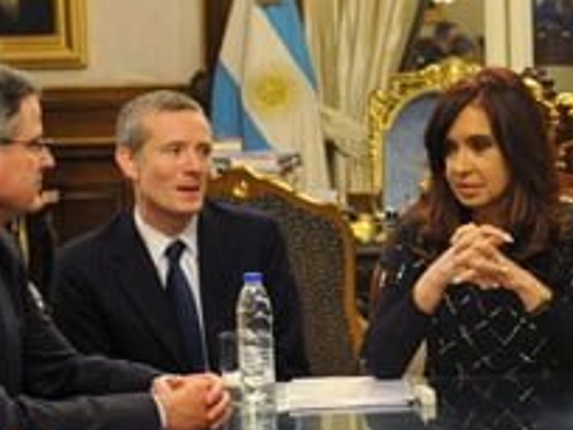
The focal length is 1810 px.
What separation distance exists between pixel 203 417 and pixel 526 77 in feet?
5.67

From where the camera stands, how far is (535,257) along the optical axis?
387cm

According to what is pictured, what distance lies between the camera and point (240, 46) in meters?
7.93

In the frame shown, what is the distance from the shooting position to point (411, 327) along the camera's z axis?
3767mm

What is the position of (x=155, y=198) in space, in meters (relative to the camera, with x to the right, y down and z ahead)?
(-0.29, -0.04, 4.05)

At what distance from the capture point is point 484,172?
3.92 meters

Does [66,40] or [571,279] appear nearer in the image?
[571,279]

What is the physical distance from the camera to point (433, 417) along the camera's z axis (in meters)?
3.36

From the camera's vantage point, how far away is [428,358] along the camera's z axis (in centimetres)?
389

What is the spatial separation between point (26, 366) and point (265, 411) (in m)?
0.51

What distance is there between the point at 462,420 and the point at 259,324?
0.49 meters

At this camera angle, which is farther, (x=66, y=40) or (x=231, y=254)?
(x=66, y=40)

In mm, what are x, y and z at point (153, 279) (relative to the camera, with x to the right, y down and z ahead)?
(-290, 140, 4026)

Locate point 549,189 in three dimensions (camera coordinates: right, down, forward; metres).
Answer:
(0.58, -0.05, 3.95)

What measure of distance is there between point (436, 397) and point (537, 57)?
4.78 m

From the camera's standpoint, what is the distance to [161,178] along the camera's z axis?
4.02 metres

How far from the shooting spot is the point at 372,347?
3802mm

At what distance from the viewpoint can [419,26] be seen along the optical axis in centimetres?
816

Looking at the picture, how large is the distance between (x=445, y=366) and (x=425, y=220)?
1.10 feet

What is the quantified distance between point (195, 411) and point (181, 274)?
814 mm
